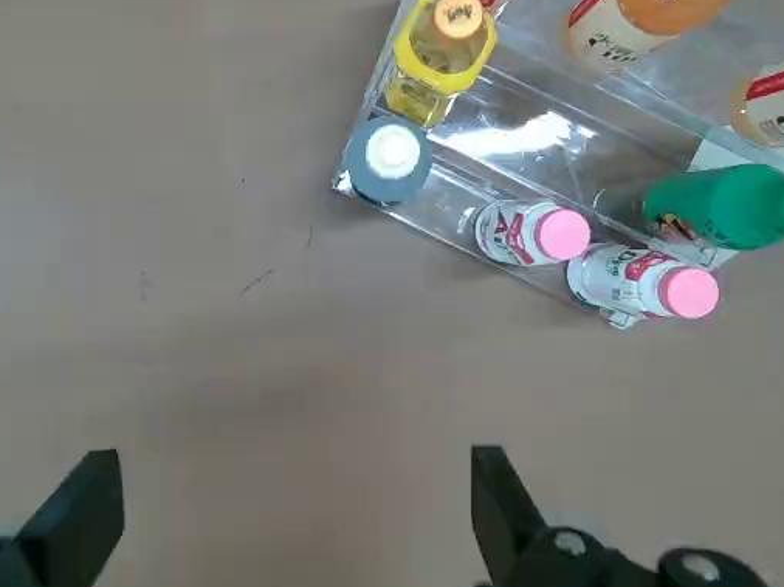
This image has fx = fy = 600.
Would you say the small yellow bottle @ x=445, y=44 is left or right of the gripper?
It's right for the small yellow bottle @ x=445, y=44.
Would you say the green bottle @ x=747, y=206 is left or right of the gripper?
It's right for the green bottle @ x=747, y=206.
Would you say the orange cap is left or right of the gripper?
It's right for the orange cap.
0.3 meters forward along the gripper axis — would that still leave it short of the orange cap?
Nope
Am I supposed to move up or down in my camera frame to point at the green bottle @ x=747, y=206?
Shift up, then it points at the green bottle @ x=747, y=206.
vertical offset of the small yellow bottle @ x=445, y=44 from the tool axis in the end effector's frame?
The TCP, moving up or down in the gripper's frame to center on the small yellow bottle @ x=445, y=44, needs to go 0.15 meters up.
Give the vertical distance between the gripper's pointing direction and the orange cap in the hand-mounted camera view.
0.16 meters up.
